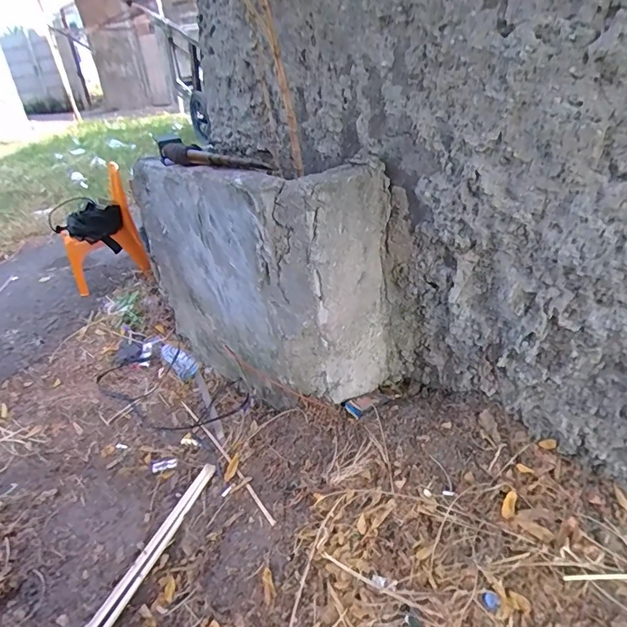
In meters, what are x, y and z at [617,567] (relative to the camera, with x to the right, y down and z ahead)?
(0.500, 0.417, 0.756)

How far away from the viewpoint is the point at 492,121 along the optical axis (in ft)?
2.48

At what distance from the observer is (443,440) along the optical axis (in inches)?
38.11

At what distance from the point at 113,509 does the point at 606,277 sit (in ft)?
3.55

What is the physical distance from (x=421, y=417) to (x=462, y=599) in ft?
1.17

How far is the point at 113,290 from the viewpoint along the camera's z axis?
1.76 m

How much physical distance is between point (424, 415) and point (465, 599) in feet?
1.19

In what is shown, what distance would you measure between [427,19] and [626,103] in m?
0.34

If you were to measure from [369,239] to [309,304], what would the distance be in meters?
0.19

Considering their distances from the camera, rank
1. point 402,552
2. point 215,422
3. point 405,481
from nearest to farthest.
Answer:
point 402,552 → point 405,481 → point 215,422

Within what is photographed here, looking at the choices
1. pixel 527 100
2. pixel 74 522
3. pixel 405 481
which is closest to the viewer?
pixel 527 100

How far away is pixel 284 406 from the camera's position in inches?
45.07

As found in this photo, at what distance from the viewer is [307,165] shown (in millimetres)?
1088

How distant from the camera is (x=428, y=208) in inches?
35.75

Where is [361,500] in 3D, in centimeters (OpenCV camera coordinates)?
(9.4, 36.9, 90.8)

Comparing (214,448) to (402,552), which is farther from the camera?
(214,448)

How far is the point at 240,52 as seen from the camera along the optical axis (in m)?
1.10

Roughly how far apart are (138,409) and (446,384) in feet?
2.72

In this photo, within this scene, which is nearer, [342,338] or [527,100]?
[527,100]

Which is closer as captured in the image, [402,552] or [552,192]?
[552,192]

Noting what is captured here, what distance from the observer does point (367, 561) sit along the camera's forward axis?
0.83 m

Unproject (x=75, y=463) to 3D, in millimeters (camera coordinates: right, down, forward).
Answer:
(-594, 375, 1150)

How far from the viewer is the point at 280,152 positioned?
3.693 feet
